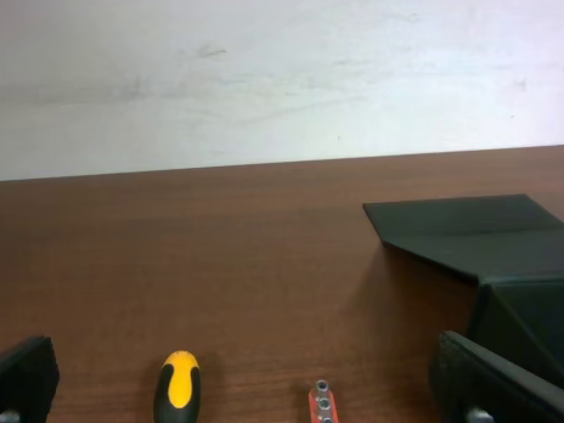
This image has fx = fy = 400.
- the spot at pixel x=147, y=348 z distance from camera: 0.31 m.
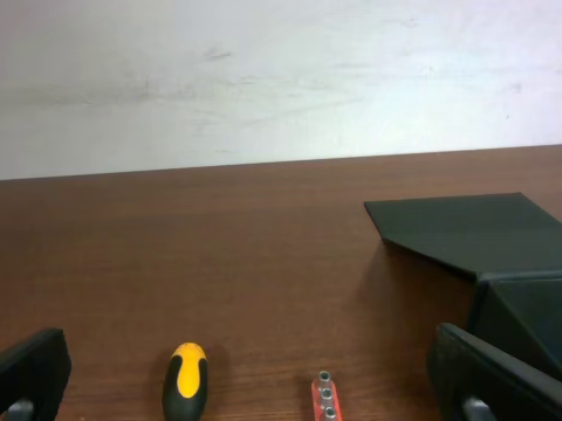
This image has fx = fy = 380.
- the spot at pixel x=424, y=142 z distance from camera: 0.64 m.
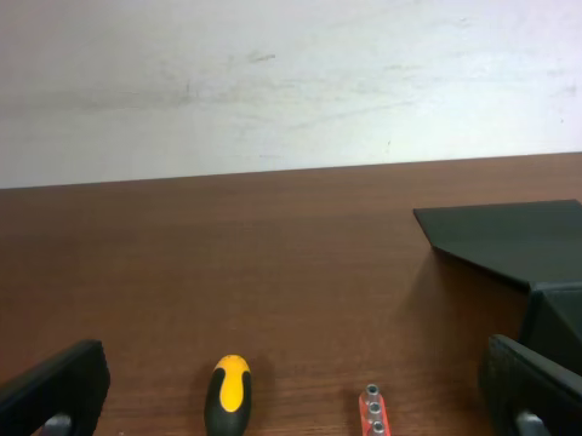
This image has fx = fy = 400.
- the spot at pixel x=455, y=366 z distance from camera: 0.29 m.
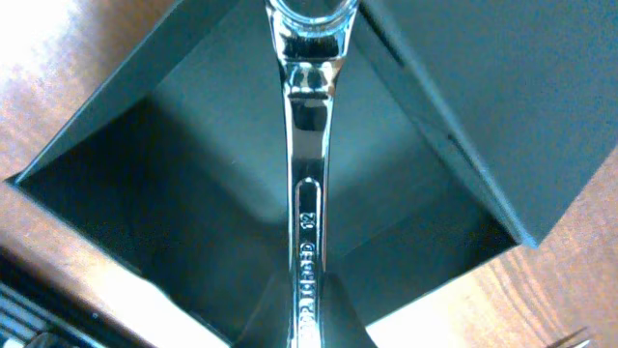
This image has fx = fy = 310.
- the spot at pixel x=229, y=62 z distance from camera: 0.20 m.
